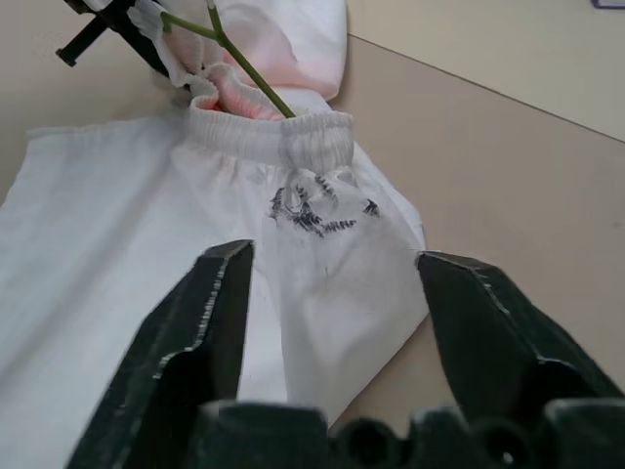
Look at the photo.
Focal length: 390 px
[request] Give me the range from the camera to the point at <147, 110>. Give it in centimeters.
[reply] 32.3
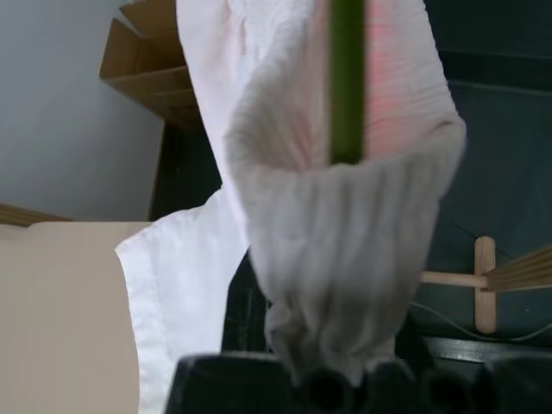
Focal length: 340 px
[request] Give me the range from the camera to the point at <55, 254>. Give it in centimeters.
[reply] 40.6
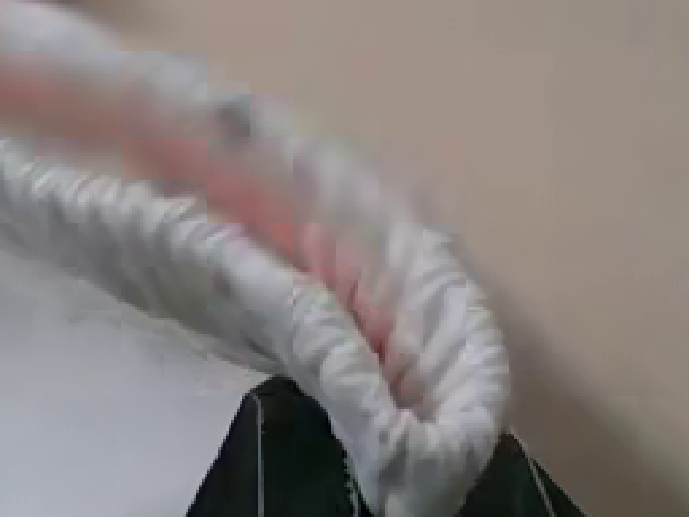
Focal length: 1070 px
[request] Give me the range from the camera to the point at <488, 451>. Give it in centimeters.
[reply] 7.0
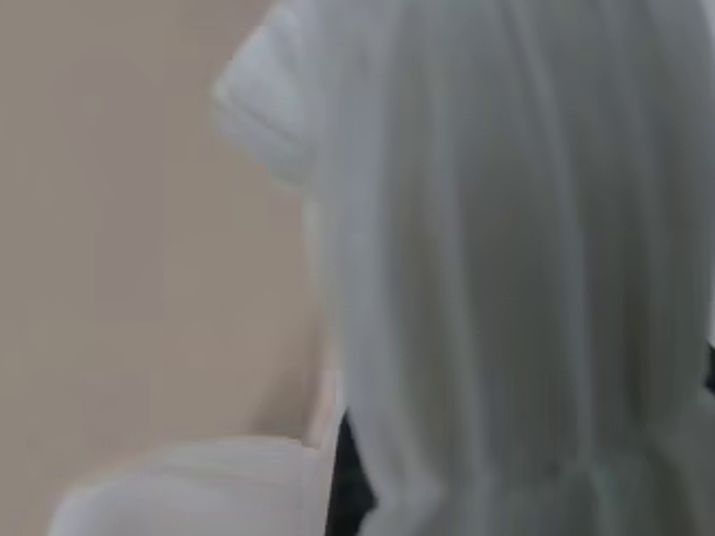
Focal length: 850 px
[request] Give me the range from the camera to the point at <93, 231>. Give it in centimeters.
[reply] 25.0
